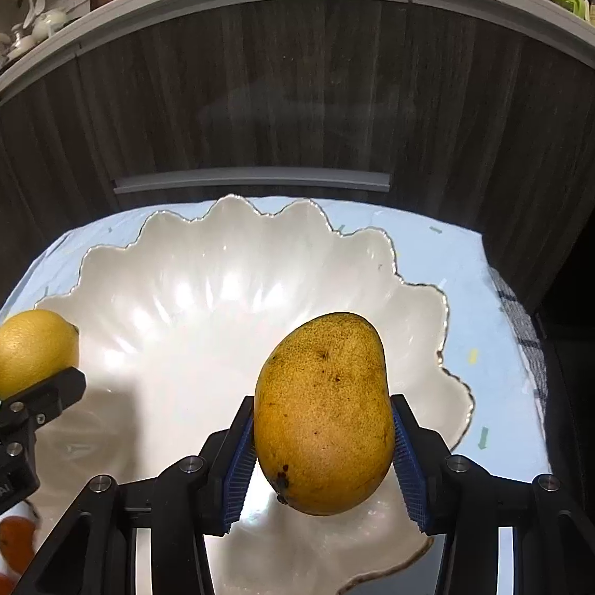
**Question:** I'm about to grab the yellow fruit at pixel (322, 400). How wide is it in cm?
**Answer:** Maybe 4.3 cm.

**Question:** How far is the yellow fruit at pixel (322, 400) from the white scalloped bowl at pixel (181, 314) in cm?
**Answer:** 18.7 cm or so.

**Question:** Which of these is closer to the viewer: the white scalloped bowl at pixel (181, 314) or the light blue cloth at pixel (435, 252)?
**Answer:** The white scalloped bowl, it seems.

